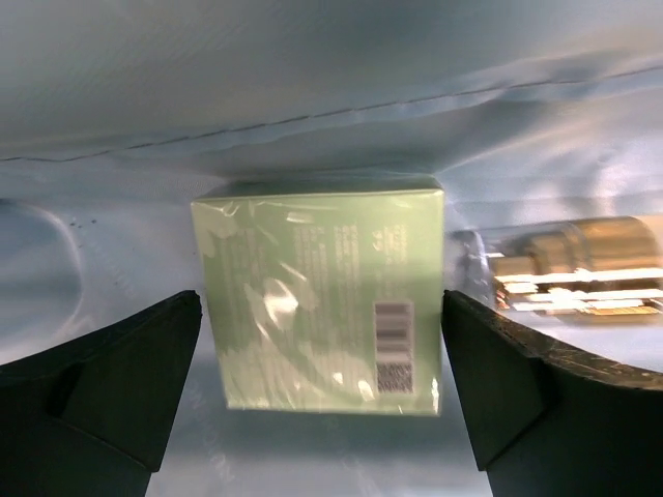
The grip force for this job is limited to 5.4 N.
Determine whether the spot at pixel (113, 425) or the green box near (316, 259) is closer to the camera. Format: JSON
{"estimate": "spot at pixel (113, 425)"}
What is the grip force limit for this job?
The grip force limit is 5.4 N.
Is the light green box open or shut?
Shut
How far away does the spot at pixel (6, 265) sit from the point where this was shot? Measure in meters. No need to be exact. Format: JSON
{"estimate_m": 0.17}
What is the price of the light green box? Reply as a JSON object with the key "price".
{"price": "can't tell from the photo"}
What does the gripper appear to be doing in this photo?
It appears to be picking up or placing a light green box between its two fingers.
